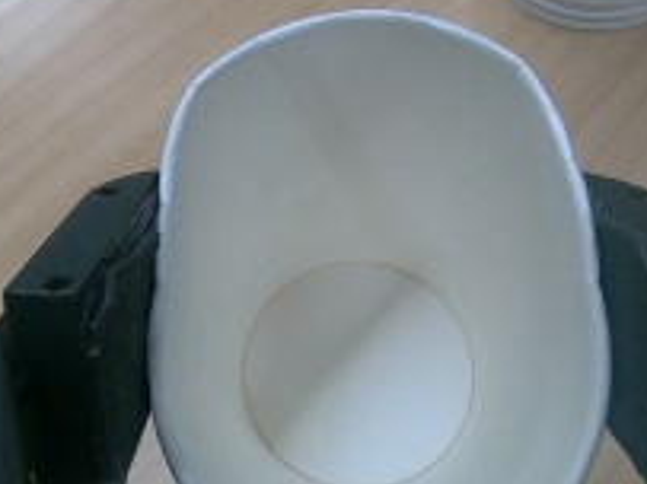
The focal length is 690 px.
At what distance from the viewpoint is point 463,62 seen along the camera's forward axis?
10.4 centimetres

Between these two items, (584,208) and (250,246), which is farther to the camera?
(250,246)

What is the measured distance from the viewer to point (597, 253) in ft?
0.314

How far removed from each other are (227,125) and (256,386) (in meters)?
0.050

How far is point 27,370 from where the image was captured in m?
0.076

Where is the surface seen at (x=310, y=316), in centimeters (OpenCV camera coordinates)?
(-0.2, 1.5, 13.7)

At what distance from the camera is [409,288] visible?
13.9 cm

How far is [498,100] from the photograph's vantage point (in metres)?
0.105

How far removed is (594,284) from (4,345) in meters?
0.074

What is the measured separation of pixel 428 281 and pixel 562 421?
0.049 metres

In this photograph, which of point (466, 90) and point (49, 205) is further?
point (49, 205)

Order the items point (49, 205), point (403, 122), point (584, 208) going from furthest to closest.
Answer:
1. point (49, 205)
2. point (403, 122)
3. point (584, 208)

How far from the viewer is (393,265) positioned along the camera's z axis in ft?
0.462

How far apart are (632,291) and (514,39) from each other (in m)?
0.172

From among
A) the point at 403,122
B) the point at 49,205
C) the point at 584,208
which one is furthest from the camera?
the point at 49,205

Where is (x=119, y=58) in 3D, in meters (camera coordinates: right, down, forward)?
(-0.076, -0.068, 0.257)

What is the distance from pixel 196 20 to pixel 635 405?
221mm

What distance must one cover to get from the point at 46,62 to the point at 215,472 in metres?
0.216

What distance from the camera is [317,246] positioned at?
13.7 centimetres

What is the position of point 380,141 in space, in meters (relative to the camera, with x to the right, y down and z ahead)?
(0.010, -0.018, 0.121)

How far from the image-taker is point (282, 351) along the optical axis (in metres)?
0.133

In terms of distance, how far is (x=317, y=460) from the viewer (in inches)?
4.72
